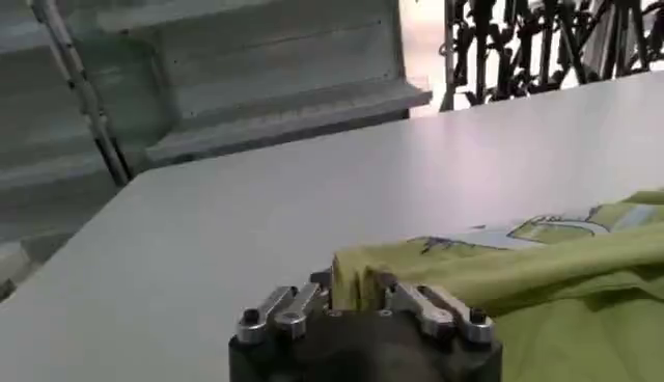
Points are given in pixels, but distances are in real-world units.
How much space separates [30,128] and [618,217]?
1720mm

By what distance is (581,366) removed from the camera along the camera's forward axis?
181 mm

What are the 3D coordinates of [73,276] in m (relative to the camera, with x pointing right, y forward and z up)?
(-0.269, 0.352, -0.084)

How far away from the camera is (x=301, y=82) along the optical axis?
1332 mm

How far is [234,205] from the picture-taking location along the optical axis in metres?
0.438

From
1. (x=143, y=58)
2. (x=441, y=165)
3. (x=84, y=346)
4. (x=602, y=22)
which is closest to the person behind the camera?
(x=84, y=346)

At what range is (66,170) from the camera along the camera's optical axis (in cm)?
100.8

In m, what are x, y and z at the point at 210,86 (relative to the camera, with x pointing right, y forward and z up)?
(-0.467, 1.296, 0.413)

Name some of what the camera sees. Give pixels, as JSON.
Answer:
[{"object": "fabric", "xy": [356, 281]}]

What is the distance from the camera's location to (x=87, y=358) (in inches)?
9.81

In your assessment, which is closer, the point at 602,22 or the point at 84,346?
the point at 84,346

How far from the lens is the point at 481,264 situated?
0.766ft

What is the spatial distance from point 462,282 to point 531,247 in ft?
0.209

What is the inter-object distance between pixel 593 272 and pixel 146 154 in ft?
3.641

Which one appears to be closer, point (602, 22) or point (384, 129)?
point (384, 129)

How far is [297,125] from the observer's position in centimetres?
105.4

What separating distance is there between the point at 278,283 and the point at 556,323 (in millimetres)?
199

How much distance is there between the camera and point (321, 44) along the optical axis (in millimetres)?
1282
